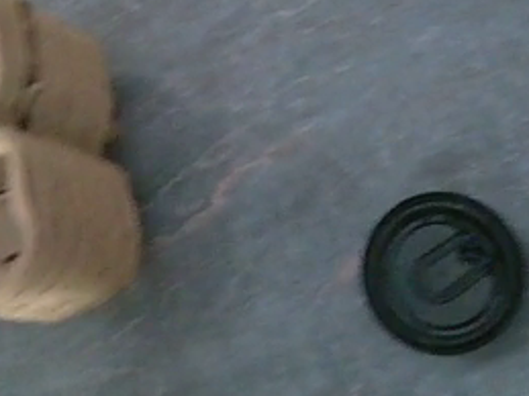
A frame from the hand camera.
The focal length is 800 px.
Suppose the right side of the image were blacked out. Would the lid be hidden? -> yes
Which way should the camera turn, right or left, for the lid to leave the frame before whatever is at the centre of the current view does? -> left
